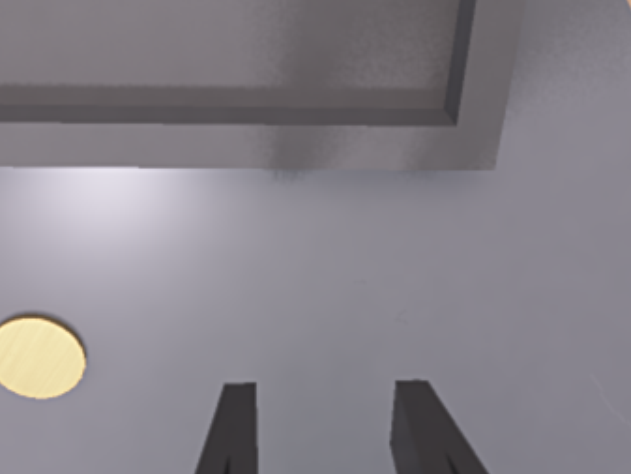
Please report the distance between the lens and the coin located at (x=36, y=356). Reply in plain English. Looks like 16.4 centimetres.
Can you tell if point (x=38, y=304) is closer to the camera than point (x=152, y=70)? Reply YES or NO. NO
How far off is point (x=485, y=274) from whoever took this picture? Reply in plain English. 16.8 centimetres from the camera.
Which one is deeper in the image, point (x=620, y=276) or point (x=128, y=126)? Reply in plain English. My answer is point (x=620, y=276).
How far is point (x=128, y=126) from the coin located at (x=36, y=356)? Reply in plain English. 6.0 centimetres
